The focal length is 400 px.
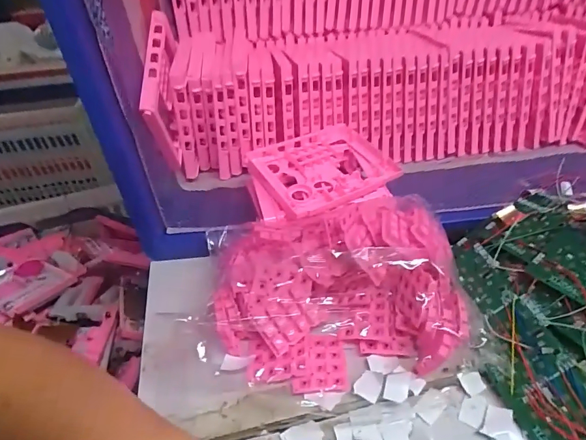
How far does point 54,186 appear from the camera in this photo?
1.822m

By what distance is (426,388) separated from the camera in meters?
0.372

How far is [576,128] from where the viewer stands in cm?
60.1

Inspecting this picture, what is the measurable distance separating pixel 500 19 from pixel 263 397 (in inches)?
25.69

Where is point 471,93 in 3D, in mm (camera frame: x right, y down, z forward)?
(256, -181, 567)

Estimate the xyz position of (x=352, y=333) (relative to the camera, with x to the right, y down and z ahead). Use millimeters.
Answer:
(59, 110, 392)

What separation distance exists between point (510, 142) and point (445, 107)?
0.136 metres

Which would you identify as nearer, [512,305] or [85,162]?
[512,305]

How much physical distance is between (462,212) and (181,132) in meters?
0.395

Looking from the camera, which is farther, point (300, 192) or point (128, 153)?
point (300, 192)

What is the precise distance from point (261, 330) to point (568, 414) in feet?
0.875

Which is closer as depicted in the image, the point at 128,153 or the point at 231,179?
the point at 128,153

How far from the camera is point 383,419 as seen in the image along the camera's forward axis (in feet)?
1.167

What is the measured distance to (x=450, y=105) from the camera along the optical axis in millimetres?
569

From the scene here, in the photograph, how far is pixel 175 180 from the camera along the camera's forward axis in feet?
1.940

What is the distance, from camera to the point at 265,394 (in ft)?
1.210

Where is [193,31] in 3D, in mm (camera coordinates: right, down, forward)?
(-151, -288, 628)

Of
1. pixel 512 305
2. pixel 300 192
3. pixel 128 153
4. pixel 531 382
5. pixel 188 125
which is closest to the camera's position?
pixel 531 382

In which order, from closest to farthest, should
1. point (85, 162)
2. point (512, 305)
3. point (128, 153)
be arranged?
point (512, 305)
point (128, 153)
point (85, 162)

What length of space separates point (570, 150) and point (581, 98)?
0.077m

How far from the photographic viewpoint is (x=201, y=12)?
0.624 metres

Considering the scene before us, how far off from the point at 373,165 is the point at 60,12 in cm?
38.7

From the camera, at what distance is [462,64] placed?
0.536m
